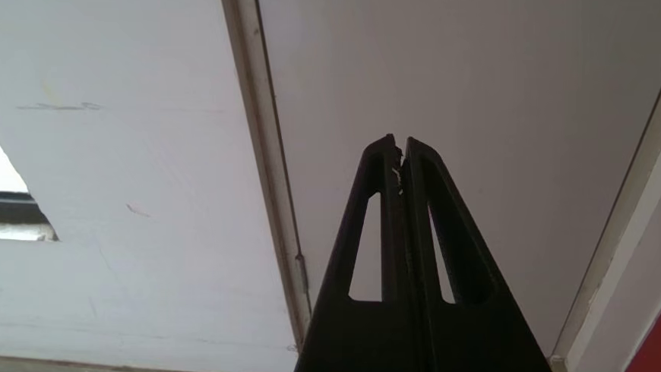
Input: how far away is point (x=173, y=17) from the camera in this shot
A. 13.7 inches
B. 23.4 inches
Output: B.
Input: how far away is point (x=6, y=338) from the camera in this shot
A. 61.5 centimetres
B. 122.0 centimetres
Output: B.
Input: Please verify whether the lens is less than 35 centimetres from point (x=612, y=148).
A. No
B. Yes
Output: A.
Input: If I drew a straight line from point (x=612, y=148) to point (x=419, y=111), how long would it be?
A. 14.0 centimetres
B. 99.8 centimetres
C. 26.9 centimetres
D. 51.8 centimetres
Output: C.
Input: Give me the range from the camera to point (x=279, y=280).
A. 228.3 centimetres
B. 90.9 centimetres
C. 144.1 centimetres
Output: B.
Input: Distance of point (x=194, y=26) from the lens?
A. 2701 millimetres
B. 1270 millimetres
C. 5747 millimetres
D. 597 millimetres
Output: D.
